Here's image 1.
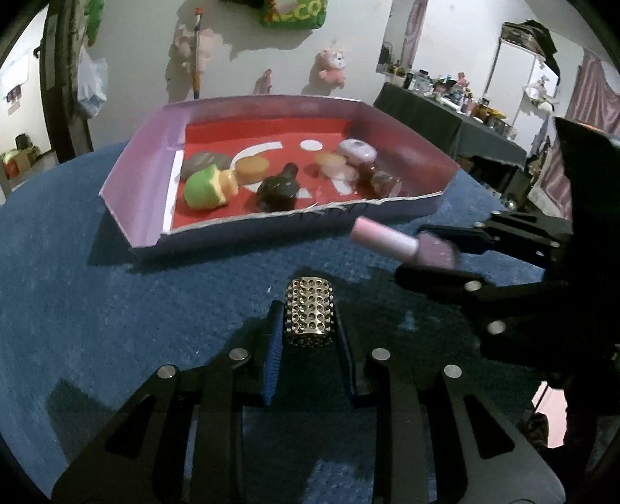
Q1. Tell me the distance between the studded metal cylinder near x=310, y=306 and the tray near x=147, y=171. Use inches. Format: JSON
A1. {"answer_in": 8.9}

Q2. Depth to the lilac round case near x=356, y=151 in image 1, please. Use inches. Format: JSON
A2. {"answer_in": 11.2}

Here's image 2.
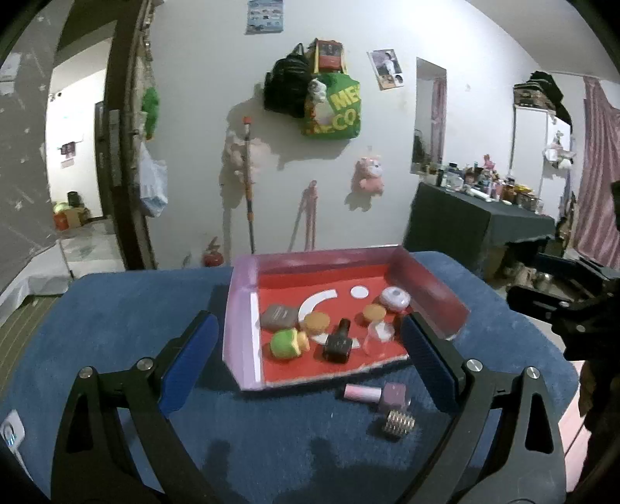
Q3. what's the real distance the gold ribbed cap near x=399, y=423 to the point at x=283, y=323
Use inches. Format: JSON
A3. {"answer_in": 8.2}

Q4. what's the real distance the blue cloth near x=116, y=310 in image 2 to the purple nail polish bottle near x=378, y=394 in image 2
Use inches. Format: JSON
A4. {"answer_in": 17.3}

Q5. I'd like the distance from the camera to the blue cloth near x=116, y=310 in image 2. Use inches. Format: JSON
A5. {"answer_in": 12.6}

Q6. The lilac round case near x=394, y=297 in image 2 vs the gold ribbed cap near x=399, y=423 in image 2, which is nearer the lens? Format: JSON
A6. {"answer": "gold ribbed cap"}

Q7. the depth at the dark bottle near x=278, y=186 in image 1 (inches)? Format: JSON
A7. {"answer_in": 8.1}

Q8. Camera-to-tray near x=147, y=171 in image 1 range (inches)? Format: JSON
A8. {"answer_in": 8.1}

